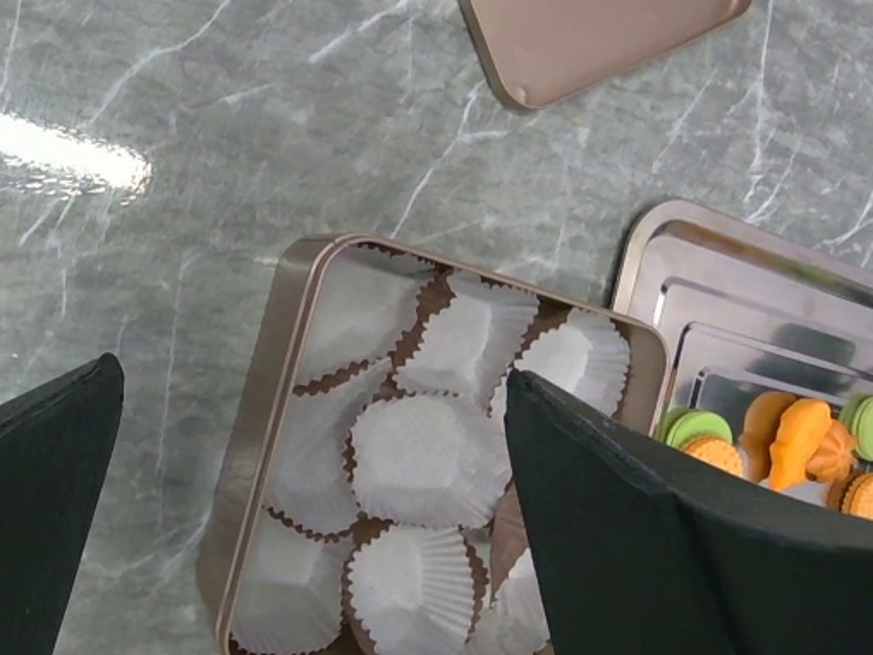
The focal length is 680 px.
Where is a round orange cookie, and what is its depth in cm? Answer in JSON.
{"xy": [708, 446], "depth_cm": 38.7}
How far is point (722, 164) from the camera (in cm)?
39.9
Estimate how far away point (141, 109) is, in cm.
28.6
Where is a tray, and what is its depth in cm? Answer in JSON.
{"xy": [758, 313], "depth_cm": 41.8}
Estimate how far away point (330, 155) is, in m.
0.316
